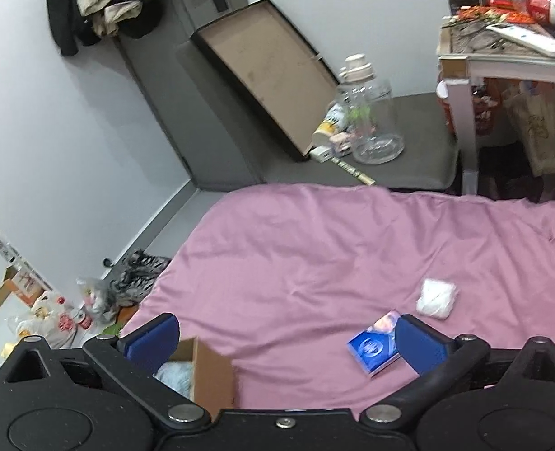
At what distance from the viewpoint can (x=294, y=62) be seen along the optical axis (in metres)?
0.90

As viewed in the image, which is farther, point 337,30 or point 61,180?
point 61,180

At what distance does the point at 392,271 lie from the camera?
1.479 feet

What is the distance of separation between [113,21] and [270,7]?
1.876 ft

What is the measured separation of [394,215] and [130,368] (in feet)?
1.63

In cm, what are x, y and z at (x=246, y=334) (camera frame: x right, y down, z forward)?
(-4.5, 15.7, 46.8)

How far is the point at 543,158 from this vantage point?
0.61m

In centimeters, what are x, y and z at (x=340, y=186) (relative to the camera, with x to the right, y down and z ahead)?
(12.8, -8.0, 67.9)

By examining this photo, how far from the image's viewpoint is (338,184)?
27.21 inches

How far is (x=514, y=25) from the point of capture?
38.5 centimetres

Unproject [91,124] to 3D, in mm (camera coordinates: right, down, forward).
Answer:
(-845, -460, 1321)

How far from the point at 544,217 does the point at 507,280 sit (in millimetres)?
140

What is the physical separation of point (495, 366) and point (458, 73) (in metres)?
0.44

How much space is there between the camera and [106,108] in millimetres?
1365

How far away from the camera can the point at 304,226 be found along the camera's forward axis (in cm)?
57.9

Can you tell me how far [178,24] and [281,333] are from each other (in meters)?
1.21

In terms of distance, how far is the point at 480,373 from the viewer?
0.07 metres

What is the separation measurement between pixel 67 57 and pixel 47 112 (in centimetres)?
26.4

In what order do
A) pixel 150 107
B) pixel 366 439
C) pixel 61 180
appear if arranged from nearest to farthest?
pixel 366 439 < pixel 61 180 < pixel 150 107

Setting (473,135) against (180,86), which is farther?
(180,86)

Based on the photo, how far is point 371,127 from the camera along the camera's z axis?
67.0cm

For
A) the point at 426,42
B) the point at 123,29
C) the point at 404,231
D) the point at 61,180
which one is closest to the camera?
the point at 404,231

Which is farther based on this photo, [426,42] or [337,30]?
[337,30]
